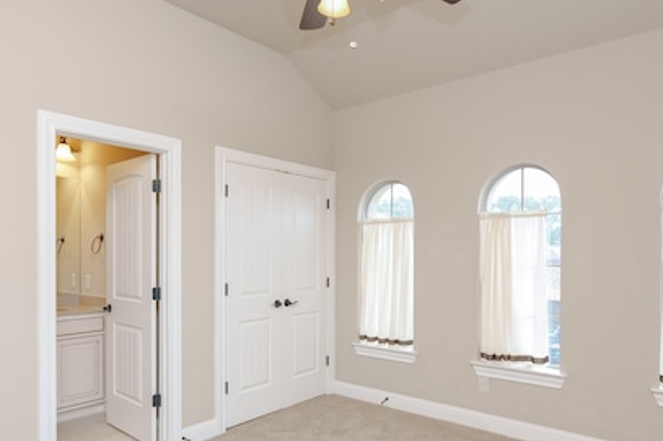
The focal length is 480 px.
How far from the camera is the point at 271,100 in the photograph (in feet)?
13.9

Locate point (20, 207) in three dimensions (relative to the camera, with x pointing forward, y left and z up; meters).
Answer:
(2.59, 1.75, 0.07)

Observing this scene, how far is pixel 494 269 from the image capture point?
3860mm

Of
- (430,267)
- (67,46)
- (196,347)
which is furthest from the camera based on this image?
(430,267)

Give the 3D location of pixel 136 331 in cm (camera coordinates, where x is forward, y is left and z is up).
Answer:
(351, 150, -85)

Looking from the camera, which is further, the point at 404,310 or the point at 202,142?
the point at 404,310

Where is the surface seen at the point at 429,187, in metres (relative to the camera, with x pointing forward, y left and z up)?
(4.25, -0.84, 0.27)

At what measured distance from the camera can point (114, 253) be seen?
374 cm

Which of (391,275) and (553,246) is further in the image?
(391,275)

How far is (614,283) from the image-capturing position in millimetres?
3373

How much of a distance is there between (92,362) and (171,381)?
1.20 meters

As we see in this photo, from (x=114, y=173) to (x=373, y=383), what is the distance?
9.70 feet

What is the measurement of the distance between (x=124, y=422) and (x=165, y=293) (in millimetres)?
1183

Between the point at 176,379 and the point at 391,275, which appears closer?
the point at 176,379

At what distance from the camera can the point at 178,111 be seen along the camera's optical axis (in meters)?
3.47

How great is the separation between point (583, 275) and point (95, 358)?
13.1 feet

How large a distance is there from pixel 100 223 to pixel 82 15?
209cm

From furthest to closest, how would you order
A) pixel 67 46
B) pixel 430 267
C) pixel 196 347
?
pixel 430 267 → pixel 196 347 → pixel 67 46

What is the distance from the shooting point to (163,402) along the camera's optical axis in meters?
3.29

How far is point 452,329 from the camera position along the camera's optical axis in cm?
403

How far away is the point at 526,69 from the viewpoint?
3822mm

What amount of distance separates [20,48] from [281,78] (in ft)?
7.03

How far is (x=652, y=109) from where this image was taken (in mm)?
3314
